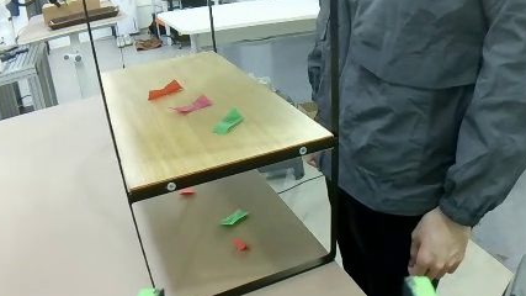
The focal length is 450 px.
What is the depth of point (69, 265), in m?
0.53
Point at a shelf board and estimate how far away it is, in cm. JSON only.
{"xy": [165, 148], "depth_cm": 43.4}
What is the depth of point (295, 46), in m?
3.11
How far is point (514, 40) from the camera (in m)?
0.41
